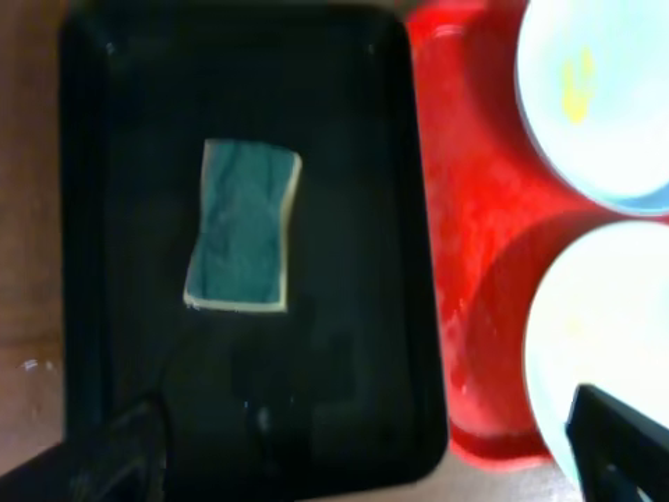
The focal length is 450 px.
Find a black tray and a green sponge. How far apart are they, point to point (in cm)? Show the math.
Black tray: at (343, 166), depth ≈ 28.8 cm
Green sponge: at (245, 227), depth ≈ 24.6 cm
Difference in the image plane ≈ 6.5 cm
Depth difference = 28.8 − 24.6 = 4.2 cm
Distance = √(difference in the image plane² + depth difference²) = √(6.5² + 4.2²) = 7.7 cm
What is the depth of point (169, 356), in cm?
25.6
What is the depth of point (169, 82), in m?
0.27
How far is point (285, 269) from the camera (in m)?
0.26
